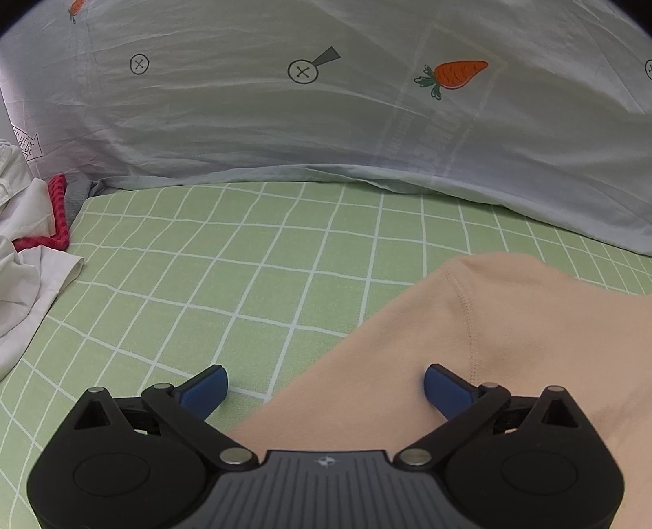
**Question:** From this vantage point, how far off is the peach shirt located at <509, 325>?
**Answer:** Roughly 16 cm

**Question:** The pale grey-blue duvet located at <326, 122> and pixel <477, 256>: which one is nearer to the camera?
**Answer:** Pixel <477, 256>

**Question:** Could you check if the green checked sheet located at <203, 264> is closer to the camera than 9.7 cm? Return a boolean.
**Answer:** False

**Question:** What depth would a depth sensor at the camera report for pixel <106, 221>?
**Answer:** Roughly 27 cm

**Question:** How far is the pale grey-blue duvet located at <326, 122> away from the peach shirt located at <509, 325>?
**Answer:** Roughly 24 cm

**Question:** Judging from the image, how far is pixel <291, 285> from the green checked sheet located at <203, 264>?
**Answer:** Roughly 7 cm

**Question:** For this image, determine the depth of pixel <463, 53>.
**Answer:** Roughly 19 cm

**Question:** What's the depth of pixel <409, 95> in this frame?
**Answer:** Roughly 23 cm

